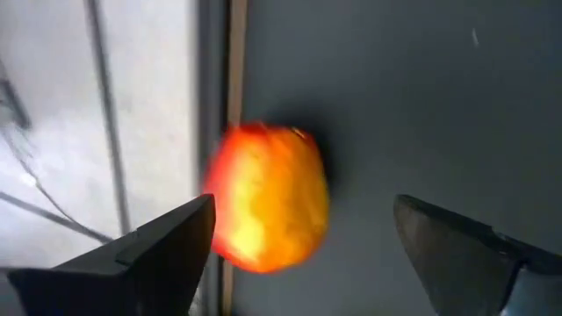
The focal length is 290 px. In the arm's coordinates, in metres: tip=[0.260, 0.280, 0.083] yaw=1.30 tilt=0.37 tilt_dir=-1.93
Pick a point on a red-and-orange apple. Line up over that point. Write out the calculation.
Red-and-orange apple: pixel (267, 197)
Where the gripper would land: (346, 152)
Error right in the image ≈ -0.025 m
Error up in the image ≈ -0.007 m
Image right, in the arm's axes = (cos(yaw), sin(yaw)) = (cos(1.30), sin(1.30)) = (0.267, 0.964)
Image up, in the arm's axes = (-sin(yaw), cos(yaw)) = (-0.964, 0.267)
Move = error right × image right + error up × image up = -0.025 × (0.267, 0.964) + (-0.007) × (-0.964, 0.267) = (0.000, -0.026) m
New position = tip + move = (0.260, 0.280) + (0.000, -0.026) = (0.260, 0.254) m
Distance to move = √(0.000² + (-0.026)²) = 0.026 m
Lined up to begin with (within 0.02 m)? 0.026 ≥ 0.02, so no
